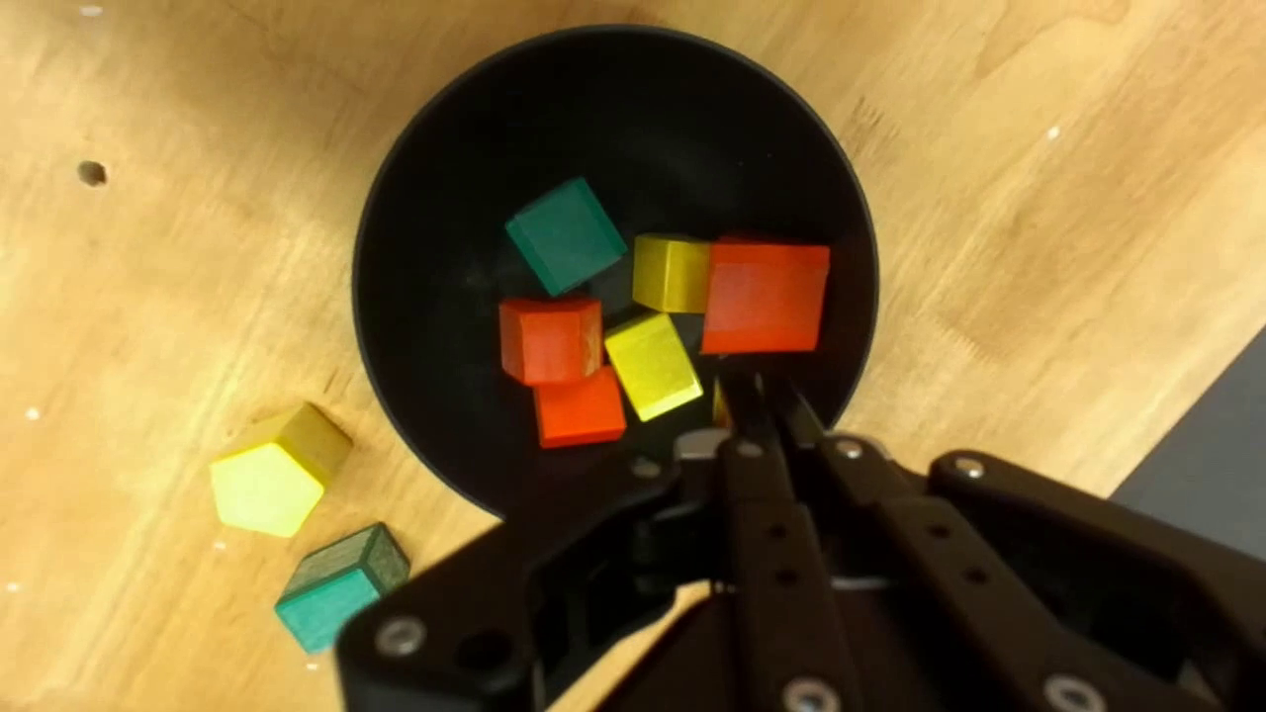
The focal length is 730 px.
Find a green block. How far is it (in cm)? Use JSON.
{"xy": [341, 587], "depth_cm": 28.8}
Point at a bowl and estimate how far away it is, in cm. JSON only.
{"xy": [445, 188], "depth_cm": 25.1}
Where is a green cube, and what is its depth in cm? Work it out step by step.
Pixel: (566, 238)
Opposite edges: (540, 198), (592, 279)
Size in the image = sqrt((592 - 540)**2 + (279 - 198)**2) = 96 px
Real size ~ 3.4 cm
Depth = focal length * real size / size in the image = 730 * 3.4 / 96 = 25.9 cm
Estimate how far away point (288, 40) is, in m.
0.259
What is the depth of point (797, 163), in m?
0.246
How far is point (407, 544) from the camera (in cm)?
32.6
